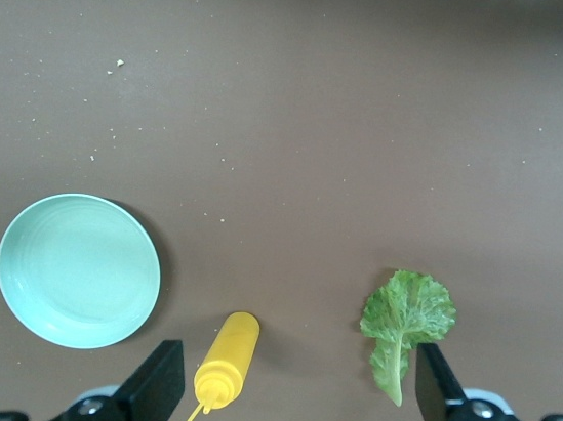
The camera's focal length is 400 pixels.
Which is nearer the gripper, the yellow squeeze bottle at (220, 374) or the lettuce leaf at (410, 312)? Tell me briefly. The nearer one: the yellow squeeze bottle.
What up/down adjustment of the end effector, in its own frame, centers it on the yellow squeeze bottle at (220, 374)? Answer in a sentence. Move the gripper 127 mm down.
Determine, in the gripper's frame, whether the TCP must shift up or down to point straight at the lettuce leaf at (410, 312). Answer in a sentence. It's down.
